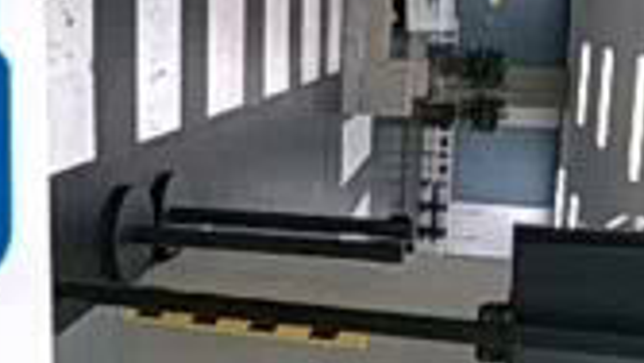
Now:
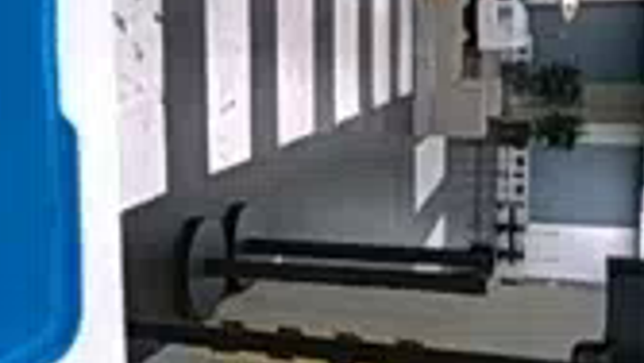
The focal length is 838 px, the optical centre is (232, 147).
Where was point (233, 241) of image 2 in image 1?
[160, 209]
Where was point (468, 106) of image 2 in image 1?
[395, 86]
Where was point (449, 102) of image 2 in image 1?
[377, 81]
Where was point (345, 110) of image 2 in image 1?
[274, 84]
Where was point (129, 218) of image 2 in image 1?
[57, 181]
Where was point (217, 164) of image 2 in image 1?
[146, 132]
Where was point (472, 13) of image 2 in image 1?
out of view
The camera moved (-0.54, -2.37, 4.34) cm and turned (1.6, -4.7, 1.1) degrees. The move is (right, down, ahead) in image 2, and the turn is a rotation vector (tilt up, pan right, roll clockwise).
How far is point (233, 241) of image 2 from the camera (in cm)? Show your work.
In image 1: (160, 209)
Lens distortion: small
With the camera's turn undone = (160, 209) rotated by (-1.6, 4.7, -1.1) degrees = (230, 233)
Parallax in y = 233 - 241 = -8 px, too small to triangulate
Depth: about 292.8 cm
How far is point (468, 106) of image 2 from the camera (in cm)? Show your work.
In image 1: (395, 86)
Lens distortion: small
With the camera's turn undone = (395, 86) rotated by (-1.6, 4.7, -1.1) degrees = (466, 105)
Parallax in x = 466 - 468 = -2 px, too small to triangulate
Depth: about 705.5 cm
